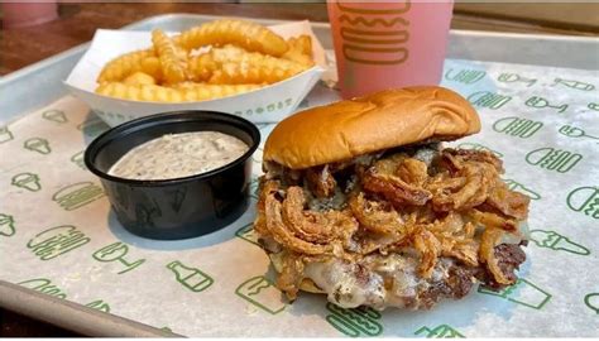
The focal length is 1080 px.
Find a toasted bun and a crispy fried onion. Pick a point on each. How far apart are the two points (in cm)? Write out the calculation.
Toasted bun: pixel (369, 126), depth ≈ 44.9 cm
Crispy fried onion: pixel (307, 225), depth ≈ 43.8 cm
Gap across the image ≈ 4.8 cm
Depth gap = 44.9 - 43.8 = 1.1 cm
Distance = sqrt(gap across the image^2 + depth gap^2) = sqrt(4.8^2 + 1.1^2) = 4.9 cm
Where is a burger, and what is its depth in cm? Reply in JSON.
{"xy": [388, 203], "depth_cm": 44.6}
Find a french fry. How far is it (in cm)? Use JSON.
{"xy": [172, 92], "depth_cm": 59.1}
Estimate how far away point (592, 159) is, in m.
0.538
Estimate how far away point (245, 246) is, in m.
0.497
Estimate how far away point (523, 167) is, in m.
0.541
